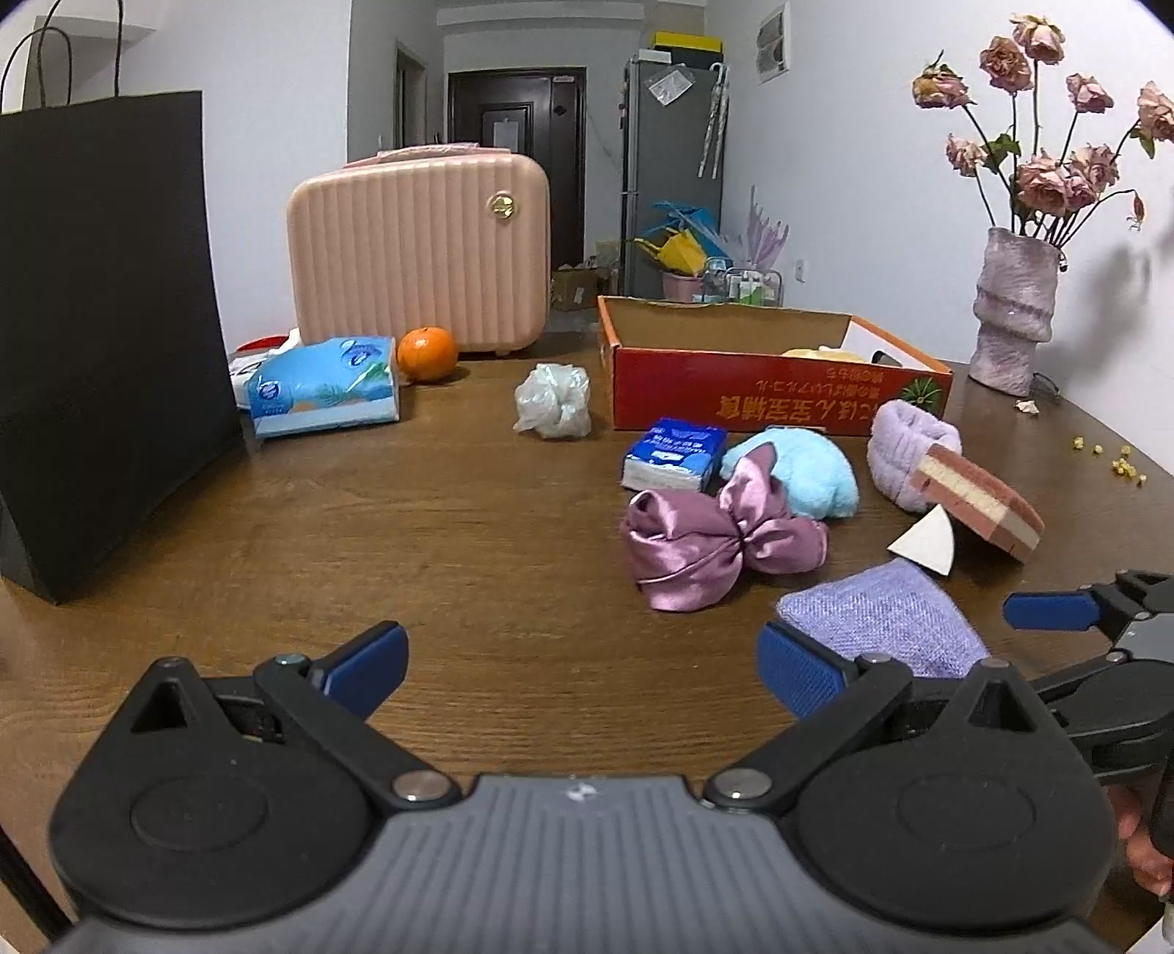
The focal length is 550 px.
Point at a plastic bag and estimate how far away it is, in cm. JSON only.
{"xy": [552, 398], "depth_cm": 41.4}
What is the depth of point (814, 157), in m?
1.594
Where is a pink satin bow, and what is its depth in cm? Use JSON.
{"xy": [690, 544], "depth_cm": 25.7}
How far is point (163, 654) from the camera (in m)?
0.217
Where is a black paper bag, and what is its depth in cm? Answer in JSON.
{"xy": [116, 392], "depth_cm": 28.0}
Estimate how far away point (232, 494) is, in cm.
35.5
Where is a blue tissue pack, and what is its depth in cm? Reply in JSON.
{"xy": [340, 382], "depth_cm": 42.7}
